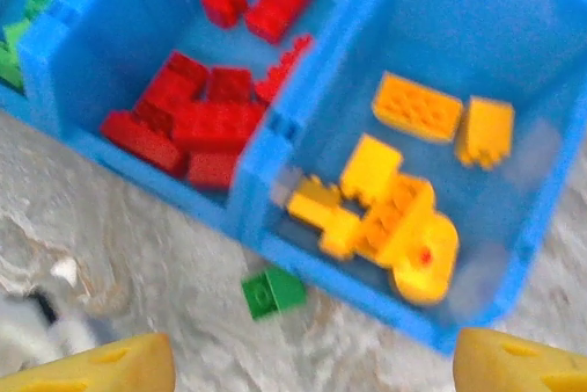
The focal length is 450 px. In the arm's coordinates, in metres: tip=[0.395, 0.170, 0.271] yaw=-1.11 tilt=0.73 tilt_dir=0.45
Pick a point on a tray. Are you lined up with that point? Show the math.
Tray: pixel (573, 135)
Where the gripper would land if lowered vertically: (309, 325)
Gap right in the picture ≈ 0.150 m
Gap up in the picture ≈ 0.103 m
Picture right, in the arm's axes = (cos(yaw), sin(yaw)) = (cos(-1.11), sin(-1.11)) = (0.445, -0.896)
Picture up, in the arm's axes = (-sin(yaw), cos(yaw)) = (0.896, 0.445)
Move = gap right × picture right + gap up × picture up = 0.150 × (0.445, -0.896) + 0.103 × (0.896, 0.445) = (0.159, -0.089) m
Goal = tip + move = (0.395, 0.170) + (0.159, -0.089) = (0.554, 0.081) m
Length of the move = √(0.159² + (-0.089)²) = 0.182 m
Lined up (within 0.02 m)? 0.182 ≥ 0.02, so no
